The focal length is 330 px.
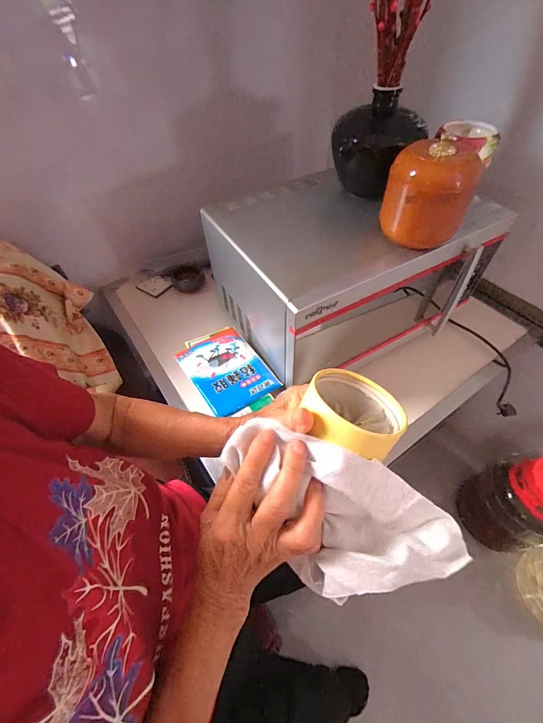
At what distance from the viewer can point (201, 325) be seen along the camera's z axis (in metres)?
0.928

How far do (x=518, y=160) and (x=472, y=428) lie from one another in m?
0.773

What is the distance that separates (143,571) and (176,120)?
1.196 meters

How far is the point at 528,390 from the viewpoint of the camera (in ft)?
3.046

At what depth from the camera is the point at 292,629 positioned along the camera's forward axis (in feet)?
3.436

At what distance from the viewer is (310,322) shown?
1.679 ft

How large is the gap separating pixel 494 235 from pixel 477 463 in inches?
30.56

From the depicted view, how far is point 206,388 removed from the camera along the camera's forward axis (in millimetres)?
657

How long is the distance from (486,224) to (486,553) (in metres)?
0.989

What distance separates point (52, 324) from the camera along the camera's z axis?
68.3cm

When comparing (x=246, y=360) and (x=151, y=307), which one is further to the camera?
(x=151, y=307)

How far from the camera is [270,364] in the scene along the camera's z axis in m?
0.686

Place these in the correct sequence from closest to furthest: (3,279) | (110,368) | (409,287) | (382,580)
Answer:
(382,580) → (3,279) → (110,368) → (409,287)

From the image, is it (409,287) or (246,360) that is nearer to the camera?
(246,360)

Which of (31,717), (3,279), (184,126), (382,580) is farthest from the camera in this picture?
(184,126)

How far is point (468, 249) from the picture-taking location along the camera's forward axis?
603 millimetres

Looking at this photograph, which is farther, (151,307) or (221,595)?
(151,307)

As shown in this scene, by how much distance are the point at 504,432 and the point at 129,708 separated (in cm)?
114.6

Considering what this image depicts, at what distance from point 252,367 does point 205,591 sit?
445mm

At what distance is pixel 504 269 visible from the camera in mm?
835

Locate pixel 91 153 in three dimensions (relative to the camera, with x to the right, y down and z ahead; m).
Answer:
(-0.592, -0.686, 1.076)

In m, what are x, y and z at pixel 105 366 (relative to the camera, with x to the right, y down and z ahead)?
(-0.400, 0.012, 0.789)

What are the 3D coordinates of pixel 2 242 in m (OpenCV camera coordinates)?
(-0.571, -0.253, 0.694)
